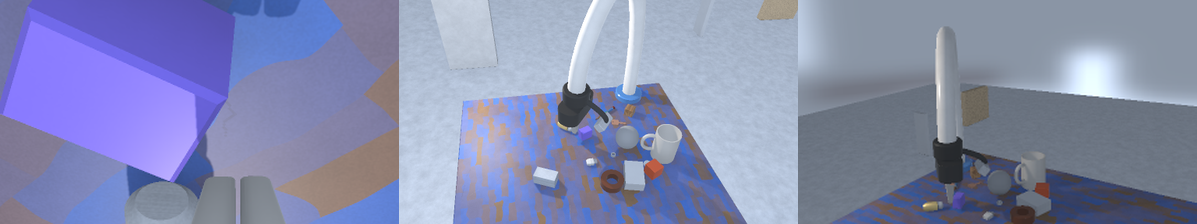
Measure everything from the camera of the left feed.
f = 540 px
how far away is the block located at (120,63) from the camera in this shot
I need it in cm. 8.3 centimetres
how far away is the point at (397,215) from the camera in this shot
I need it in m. 0.141 metres
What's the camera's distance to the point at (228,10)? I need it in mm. 110 millimetres
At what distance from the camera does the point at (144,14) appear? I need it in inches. 3.7 inches
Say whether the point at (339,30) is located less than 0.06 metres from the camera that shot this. no
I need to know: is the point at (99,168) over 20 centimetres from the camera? no
